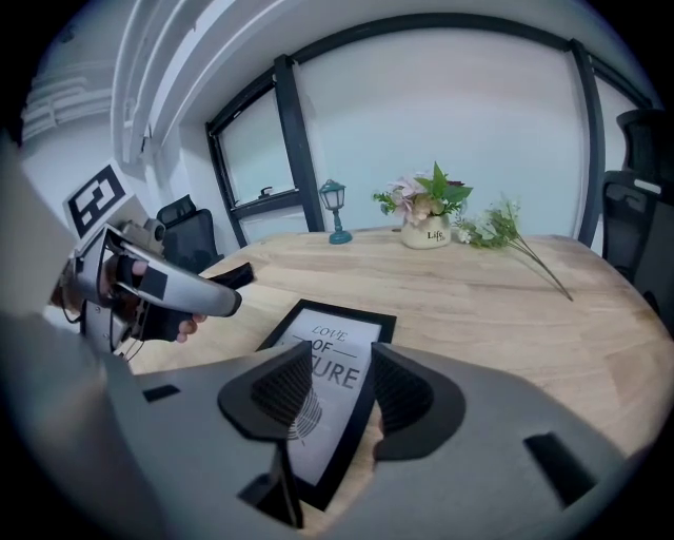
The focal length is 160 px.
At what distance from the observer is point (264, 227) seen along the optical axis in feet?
4.060

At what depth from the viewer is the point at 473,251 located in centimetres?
30.0

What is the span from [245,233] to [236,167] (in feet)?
2.014

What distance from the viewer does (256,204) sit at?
3.694ft

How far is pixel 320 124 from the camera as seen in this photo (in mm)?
713

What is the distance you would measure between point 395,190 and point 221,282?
1.607 ft

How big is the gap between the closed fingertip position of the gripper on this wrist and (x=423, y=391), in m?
0.068

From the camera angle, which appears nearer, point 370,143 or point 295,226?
point 370,143

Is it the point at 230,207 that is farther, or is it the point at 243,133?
the point at 230,207

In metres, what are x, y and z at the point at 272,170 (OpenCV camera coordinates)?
(-0.477, -0.672, 0.976)

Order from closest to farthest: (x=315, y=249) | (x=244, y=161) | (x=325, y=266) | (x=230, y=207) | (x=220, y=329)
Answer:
(x=220, y=329) → (x=325, y=266) → (x=315, y=249) → (x=244, y=161) → (x=230, y=207)

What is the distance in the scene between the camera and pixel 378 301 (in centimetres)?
23.6

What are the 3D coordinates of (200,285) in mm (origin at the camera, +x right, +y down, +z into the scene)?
(-100, 14, 92)

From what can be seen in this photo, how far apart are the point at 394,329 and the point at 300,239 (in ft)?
1.616

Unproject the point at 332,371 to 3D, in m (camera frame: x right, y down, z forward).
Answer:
(-0.008, 0.110, 0.145)

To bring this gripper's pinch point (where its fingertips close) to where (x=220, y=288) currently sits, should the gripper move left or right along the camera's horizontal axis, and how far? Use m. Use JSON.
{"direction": "left", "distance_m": 0.084}

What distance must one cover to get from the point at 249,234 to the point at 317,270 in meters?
1.349

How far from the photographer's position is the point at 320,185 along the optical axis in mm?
906

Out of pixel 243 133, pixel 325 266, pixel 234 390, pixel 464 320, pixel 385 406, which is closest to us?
pixel 234 390

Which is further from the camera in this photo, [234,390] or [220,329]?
[220,329]

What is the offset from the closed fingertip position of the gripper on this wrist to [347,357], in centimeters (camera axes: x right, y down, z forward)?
(1.5, 4.7, 5.2)

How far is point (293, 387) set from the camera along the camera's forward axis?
0.071m

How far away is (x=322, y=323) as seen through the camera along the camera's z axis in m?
0.207

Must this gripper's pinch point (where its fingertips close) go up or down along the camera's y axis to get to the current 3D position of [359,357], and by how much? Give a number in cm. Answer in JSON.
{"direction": "down", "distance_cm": 4.5}

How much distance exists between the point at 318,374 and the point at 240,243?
160.9 cm

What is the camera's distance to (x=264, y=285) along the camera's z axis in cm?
33.8

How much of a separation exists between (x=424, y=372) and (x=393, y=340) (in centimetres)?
11.8
